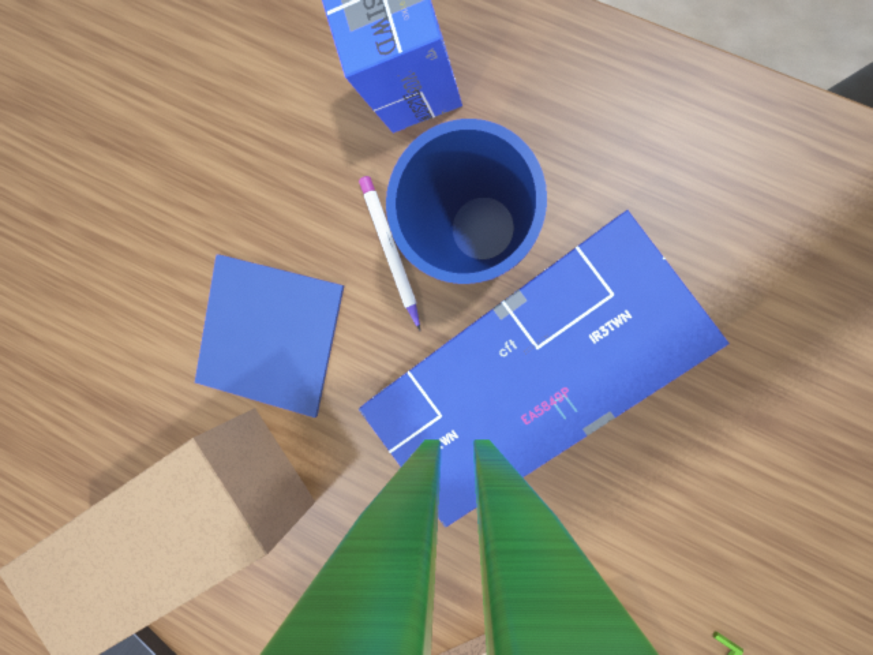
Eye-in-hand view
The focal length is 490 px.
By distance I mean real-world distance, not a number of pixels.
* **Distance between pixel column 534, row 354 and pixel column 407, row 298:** 86 mm
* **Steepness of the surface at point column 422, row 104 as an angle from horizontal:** 90 deg
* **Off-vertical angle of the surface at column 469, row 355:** 90 deg
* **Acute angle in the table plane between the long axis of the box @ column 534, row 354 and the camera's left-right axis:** 37 deg
